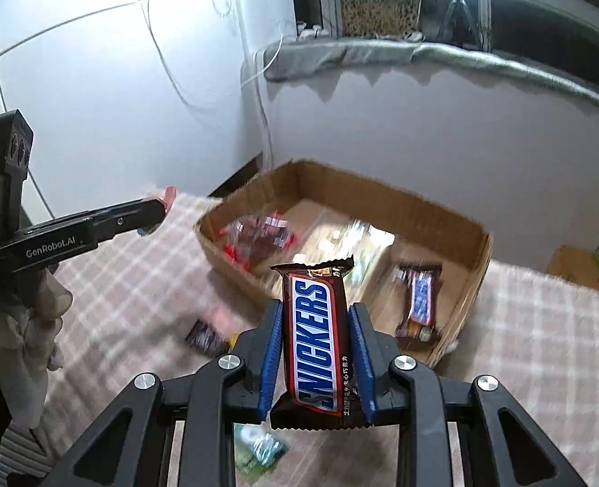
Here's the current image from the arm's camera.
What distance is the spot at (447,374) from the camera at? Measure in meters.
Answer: 0.19 m
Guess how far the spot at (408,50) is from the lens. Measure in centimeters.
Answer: 47 cm
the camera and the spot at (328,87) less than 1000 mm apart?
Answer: yep
